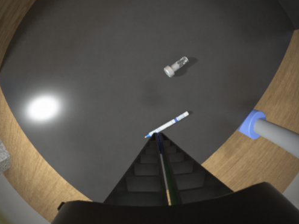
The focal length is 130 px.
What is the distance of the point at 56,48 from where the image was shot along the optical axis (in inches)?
10.10

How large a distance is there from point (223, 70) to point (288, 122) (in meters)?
2.18

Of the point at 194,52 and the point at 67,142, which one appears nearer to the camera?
the point at 194,52

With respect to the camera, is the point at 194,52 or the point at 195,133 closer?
the point at 194,52

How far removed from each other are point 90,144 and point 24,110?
0.984ft

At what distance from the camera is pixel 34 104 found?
0.29m

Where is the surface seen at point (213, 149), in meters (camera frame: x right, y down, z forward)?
(0.182, 0.107, 0.313)

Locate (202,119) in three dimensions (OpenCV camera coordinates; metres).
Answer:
(0.132, 0.017, 0.295)

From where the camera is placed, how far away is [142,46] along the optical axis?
26.1 cm

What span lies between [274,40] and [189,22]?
35.4cm

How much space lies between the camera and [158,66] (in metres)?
0.27

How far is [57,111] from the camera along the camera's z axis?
293mm

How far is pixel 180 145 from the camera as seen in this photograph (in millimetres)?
309

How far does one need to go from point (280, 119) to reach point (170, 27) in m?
2.02

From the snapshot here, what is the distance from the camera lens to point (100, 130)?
11.89 inches

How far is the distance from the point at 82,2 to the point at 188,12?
0.30 meters

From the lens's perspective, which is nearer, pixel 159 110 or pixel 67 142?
pixel 159 110

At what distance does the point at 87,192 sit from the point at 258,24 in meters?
0.84

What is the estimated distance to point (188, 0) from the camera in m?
0.23

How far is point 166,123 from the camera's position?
293 mm

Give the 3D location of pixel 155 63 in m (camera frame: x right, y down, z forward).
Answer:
(0.014, -0.108, 0.270)
